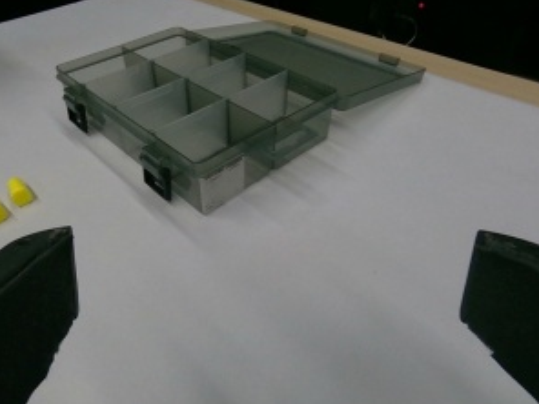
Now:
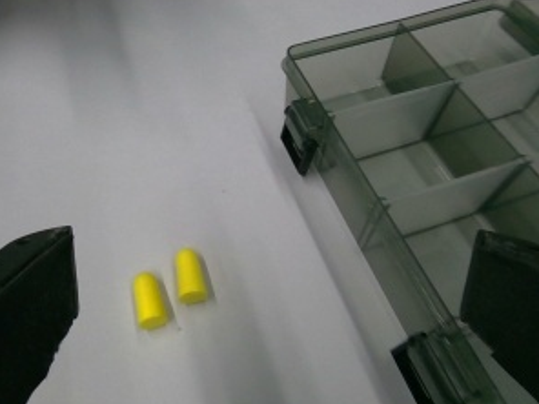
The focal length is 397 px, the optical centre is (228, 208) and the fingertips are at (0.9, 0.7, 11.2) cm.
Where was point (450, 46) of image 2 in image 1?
[165, 59]
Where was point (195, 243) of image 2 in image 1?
[19, 175]
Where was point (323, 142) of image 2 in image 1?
[86, 103]
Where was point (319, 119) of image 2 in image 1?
[79, 90]
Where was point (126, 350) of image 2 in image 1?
out of view
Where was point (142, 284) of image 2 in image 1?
out of view
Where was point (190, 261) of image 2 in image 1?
[17, 182]
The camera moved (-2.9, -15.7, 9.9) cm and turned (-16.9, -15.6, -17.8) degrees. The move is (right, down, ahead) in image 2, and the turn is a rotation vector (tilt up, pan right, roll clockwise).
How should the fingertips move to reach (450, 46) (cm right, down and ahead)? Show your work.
Match in image 1: (165, 59)
Lens distortion: small
Without the rotation = (165, 59) rotated by (16.9, 15.6, 17.8) degrees = (350, -95)
Parallax in y = -95 - 46 = -141 px
Pixels from centre = -95 - 208 = -303 px
Depth = (focal length × move down - pixels from centre × move ahead) / parallax = (397 × (-15.7) - (-303) × 9.9) / (-141) = (-6232.9 - (-2999.7)) / (-141) = -3233.2 / (-141) = 22.9 cm
Right of the camera ≈ 12.9 cm
Down from the camera ≈ -9.5 cm
Offset = (right, down, depth) - fingertips = (12.9, -9.5, 22.9) - (0.9, 0.7, 11.2) = (12.0, -10.2, 11.7) cm
If I closed now, would that point be between the fingertips? no
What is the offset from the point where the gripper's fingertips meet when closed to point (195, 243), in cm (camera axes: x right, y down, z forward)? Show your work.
Match in image 1: (19, 175)
Lens distortion: small
Without the rotation = (19, 175) rotated by (16.9, 15.6, 17.8) degrees = (167, 13)
Parallax in y = 13 - 243 = -230 px
Pixels from centre = 13 - 208 = -195 px
Depth = (focal length × move down - pixels from centre × move ahead) / parallax = (397 × (-15.7) - (-195) × 9.9) / (-230) = (-6232.9 - (-1930.5)) / (-230) = -4302.4 / (-230) = 18.7 cm
Right of the camera = (x - centre x) × depth / focal length = (195 - 228) × 18.7 / 397 = -1.6 cm
Down from the camera = (y - centre y) × depth / focal length = (243 - 208) × 18.7 / 397 = 1.6 cm
Offset = (right, down, depth) - fingertips = (-1.6, 1.6, 18.7) - (0.9, 0.7, 11.2) = (-2.5, 0.9, 7.5) cm
If I closed now, would that point be between the fingertips? no
